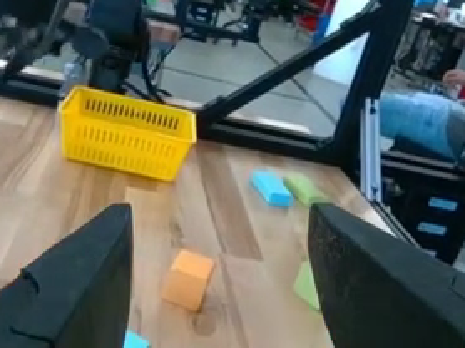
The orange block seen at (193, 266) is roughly 0.031 m across.
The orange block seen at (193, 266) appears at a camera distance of 0.406 m.
